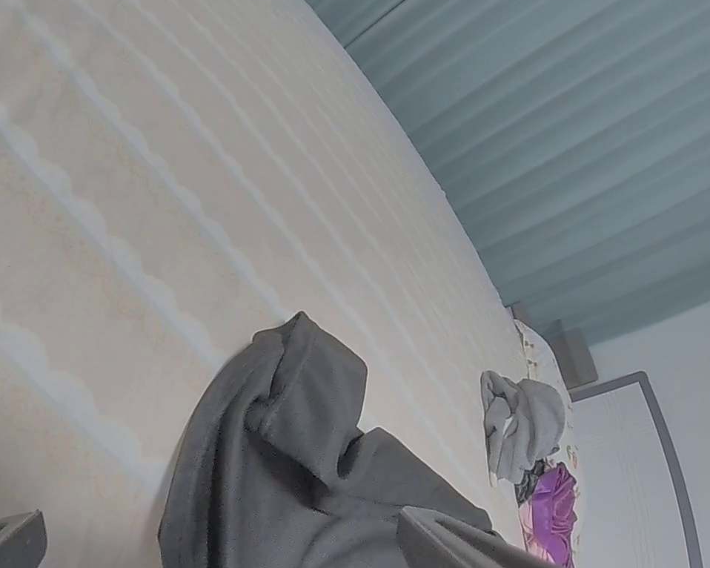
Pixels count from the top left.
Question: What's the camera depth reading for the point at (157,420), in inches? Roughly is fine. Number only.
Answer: 6

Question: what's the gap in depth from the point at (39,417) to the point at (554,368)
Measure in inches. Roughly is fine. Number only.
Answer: 49

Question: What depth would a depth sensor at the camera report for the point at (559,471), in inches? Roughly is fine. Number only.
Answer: 30

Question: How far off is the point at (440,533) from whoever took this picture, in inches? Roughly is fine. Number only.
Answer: 3

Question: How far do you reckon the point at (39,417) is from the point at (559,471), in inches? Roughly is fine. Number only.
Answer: 36

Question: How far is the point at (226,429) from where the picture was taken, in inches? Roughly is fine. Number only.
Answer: 7

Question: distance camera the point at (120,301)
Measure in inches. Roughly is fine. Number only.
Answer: 6

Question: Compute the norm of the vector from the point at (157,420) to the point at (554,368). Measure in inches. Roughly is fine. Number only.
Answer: 58

